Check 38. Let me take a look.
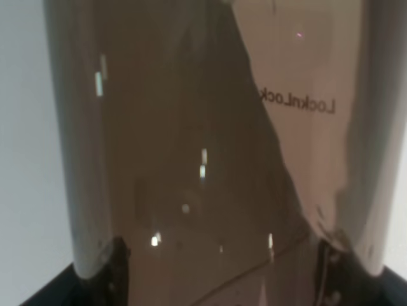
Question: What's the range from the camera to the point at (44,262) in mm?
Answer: ~262 millimeters

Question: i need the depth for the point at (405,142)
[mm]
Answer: ~251 millimeters

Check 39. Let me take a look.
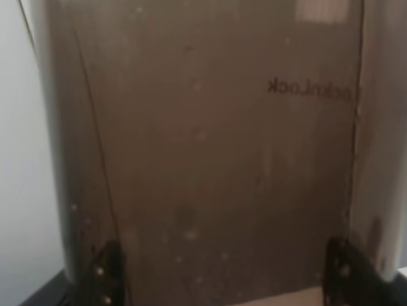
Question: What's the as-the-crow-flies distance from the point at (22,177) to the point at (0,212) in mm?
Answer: ~60 millimeters

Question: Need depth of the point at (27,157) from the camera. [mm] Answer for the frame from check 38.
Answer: ~255 millimeters

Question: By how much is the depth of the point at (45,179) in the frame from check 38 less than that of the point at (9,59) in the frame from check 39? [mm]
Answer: 196 millimeters

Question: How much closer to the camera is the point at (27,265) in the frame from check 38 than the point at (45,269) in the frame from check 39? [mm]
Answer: 280 millimeters

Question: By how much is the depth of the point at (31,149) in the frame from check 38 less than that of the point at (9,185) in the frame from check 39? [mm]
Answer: 246 millimeters

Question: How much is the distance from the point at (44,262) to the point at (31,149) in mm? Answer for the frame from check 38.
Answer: ~76 millimeters

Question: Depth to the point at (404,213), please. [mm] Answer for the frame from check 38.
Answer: ~247 millimeters

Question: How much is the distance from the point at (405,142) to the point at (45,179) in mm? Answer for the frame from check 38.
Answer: ~236 millimeters

